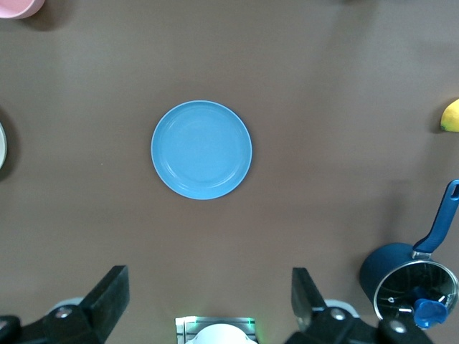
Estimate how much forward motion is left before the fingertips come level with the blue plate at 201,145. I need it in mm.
roughly 415 millimetres
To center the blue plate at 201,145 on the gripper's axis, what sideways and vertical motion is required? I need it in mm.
45 millimetres left and 69 millimetres up
